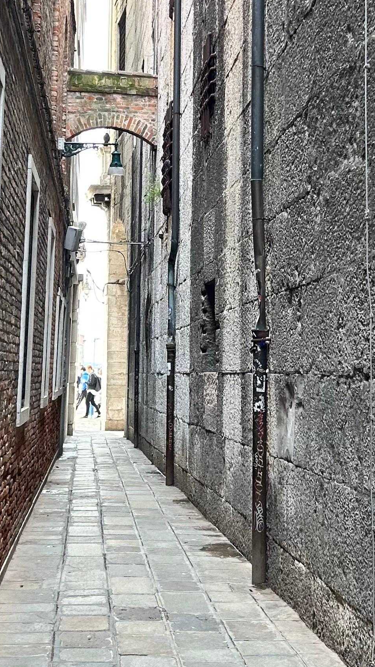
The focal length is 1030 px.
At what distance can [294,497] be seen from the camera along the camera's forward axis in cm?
539

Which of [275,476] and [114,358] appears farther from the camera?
[114,358]

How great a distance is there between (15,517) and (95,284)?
36.2 m

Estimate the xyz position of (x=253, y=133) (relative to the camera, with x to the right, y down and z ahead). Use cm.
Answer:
(40, -121, 615)

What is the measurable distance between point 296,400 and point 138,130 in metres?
11.2

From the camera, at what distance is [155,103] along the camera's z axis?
1594cm

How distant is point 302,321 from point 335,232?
30.9 inches

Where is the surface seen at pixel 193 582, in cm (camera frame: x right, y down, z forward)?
(4, 143, 616)

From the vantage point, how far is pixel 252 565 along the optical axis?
6.10m

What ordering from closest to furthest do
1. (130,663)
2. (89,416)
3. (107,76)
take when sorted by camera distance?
(130,663) < (107,76) < (89,416)

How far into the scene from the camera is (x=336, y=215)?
4.51 meters

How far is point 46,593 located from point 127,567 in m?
0.96

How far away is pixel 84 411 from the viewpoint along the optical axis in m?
35.4

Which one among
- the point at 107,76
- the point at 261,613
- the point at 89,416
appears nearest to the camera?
the point at 261,613

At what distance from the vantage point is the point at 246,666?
4343 millimetres

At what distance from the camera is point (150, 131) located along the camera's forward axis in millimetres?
15823

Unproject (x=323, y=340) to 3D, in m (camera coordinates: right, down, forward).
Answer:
(0.63, 0.03, 4.80)

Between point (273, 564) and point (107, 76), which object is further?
point (107, 76)

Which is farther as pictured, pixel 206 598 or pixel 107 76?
pixel 107 76

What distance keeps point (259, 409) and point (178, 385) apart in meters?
5.53

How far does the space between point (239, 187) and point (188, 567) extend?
8.70ft

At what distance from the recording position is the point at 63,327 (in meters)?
17.1

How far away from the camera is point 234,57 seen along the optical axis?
7743mm
